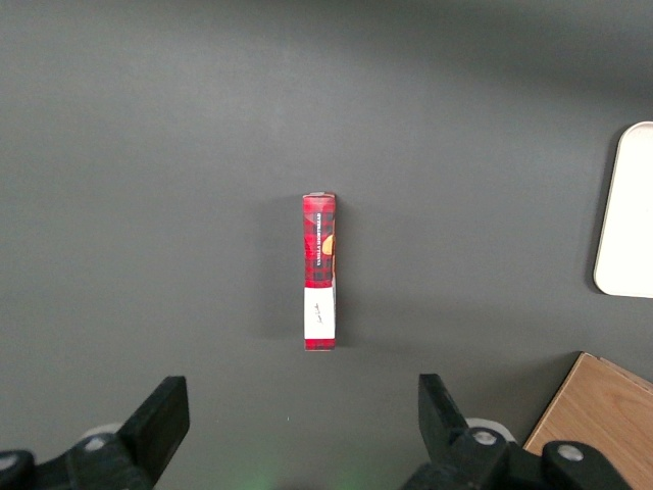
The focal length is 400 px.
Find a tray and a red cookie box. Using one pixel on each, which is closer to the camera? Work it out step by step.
Tray: pixel (626, 209), depth: about 60.8 cm
Red cookie box: pixel (318, 268), depth: about 52.5 cm
Comparison: 52.5 < 60.8
Closer: red cookie box
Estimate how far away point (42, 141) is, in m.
0.595
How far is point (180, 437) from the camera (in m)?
0.140
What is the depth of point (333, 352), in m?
0.653
